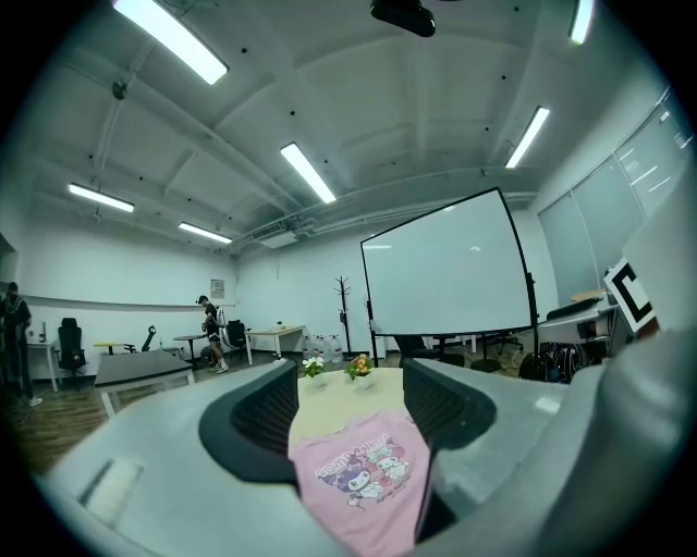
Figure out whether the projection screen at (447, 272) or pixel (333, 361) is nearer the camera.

projection screen at (447, 272)

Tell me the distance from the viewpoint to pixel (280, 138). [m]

1.88

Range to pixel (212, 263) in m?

3.94

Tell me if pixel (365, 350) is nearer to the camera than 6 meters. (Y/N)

Y

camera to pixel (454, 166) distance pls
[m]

2.83

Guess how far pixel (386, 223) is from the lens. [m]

3.47

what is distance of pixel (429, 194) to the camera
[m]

3.36

